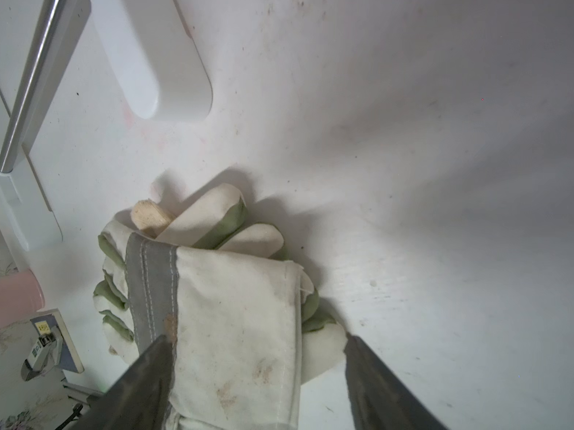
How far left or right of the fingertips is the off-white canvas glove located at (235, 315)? 1.2 cm to the left, more or less.
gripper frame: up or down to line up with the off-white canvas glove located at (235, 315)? The gripper should go down.
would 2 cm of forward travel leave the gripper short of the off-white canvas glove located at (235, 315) Yes.
